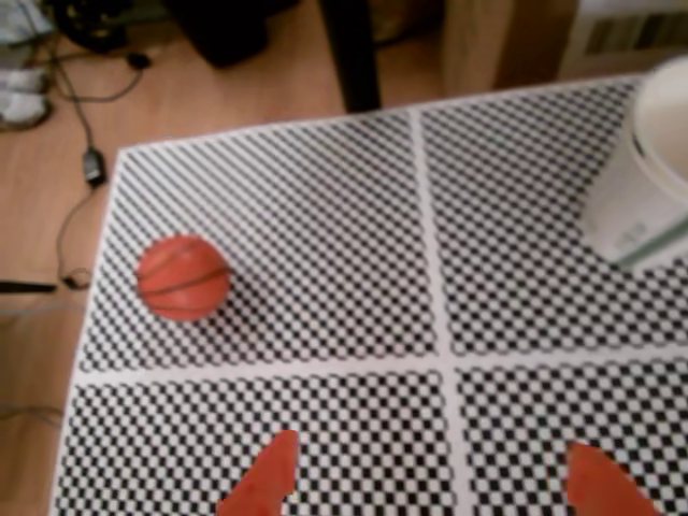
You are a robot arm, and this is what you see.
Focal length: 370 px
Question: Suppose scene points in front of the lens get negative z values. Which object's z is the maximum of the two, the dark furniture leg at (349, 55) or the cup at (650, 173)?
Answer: The cup

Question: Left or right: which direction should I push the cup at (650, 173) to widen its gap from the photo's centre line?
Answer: Right

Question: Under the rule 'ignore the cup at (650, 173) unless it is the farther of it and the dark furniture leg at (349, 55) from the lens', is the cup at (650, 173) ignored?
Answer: Yes

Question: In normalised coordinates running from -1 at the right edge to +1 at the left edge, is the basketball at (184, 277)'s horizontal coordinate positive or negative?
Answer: Positive

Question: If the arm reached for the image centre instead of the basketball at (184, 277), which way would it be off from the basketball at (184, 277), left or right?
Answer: Right

